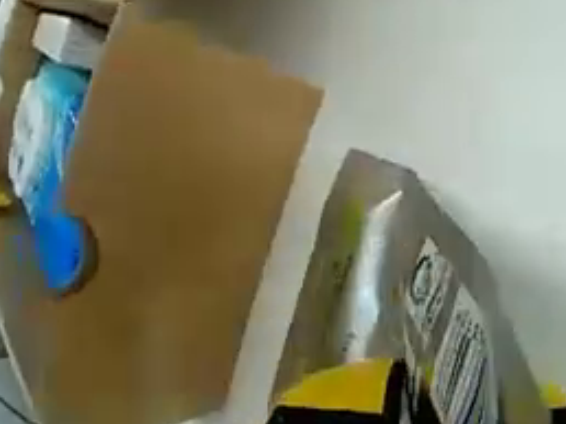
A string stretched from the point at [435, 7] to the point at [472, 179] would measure 6.5 cm.
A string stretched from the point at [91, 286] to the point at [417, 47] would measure 13.8 cm.
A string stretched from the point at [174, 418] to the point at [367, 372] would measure 12.6 cm.
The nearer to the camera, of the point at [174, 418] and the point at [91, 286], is the point at [91, 286].
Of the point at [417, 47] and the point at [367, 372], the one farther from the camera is the point at [417, 47].
